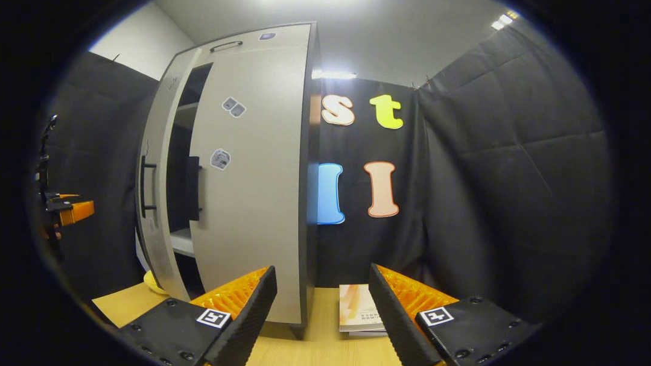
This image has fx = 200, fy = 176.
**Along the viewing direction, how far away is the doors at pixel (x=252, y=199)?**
35.8 centimetres

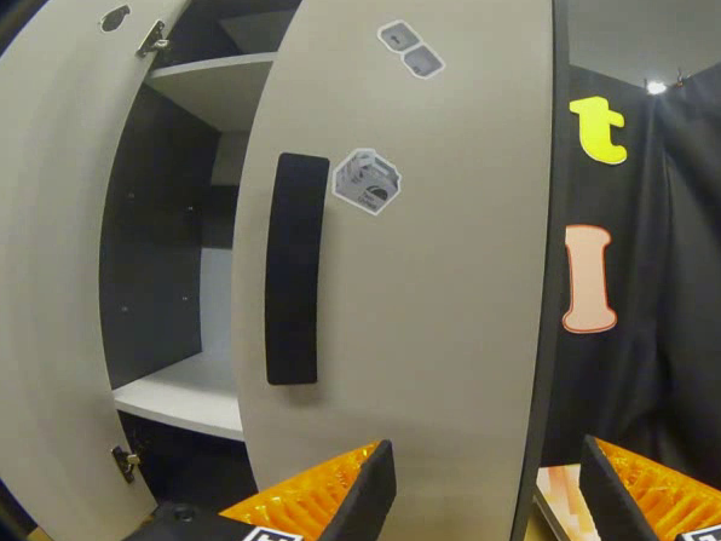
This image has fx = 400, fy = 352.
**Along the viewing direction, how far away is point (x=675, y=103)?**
80.3 centimetres

